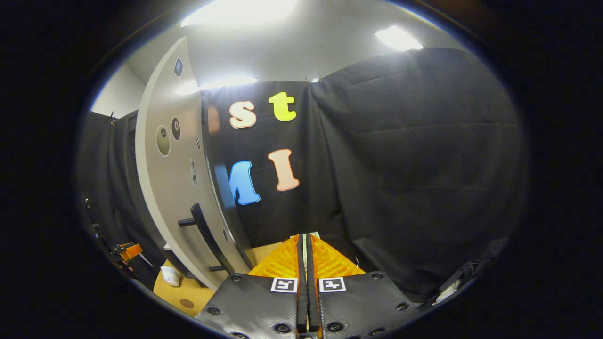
* **viewer distance to pixel (x=387, y=104):** 66.6cm
* **viewer distance to pixel (x=360, y=169):** 89.3cm
* **viewer distance to pixel (x=332, y=236):** 106.0cm
* **viewer distance to pixel (x=370, y=95):** 73.3cm
